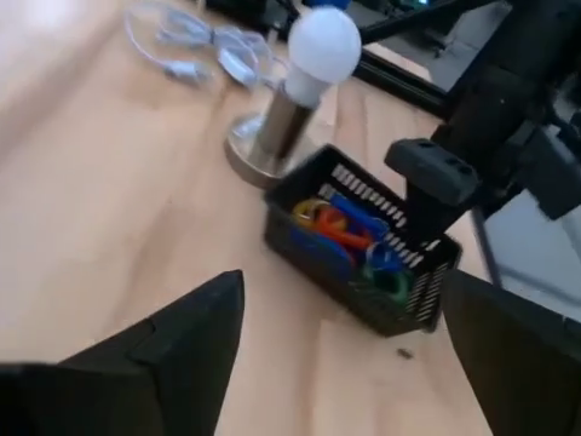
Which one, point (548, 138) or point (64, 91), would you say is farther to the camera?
point (64, 91)

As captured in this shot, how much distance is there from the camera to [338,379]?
0.274 meters

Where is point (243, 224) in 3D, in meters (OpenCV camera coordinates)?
(-0.039, 0.006, 0.333)

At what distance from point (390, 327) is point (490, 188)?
0.431 ft

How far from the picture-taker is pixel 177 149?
360mm

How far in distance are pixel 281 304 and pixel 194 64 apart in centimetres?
28.1

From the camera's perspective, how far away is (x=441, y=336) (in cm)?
33.7

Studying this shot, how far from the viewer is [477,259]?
43.0 cm

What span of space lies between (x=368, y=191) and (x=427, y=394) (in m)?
0.175

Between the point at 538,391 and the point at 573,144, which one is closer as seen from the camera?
the point at 538,391

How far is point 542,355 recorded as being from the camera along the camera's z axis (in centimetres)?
6.5

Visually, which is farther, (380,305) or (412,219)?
(412,219)

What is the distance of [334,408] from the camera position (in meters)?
0.260

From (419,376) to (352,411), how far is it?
71 mm

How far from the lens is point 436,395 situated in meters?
0.296

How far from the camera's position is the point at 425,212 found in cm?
30.6

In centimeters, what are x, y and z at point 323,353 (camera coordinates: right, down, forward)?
(2.5, 9.8, 28.4)
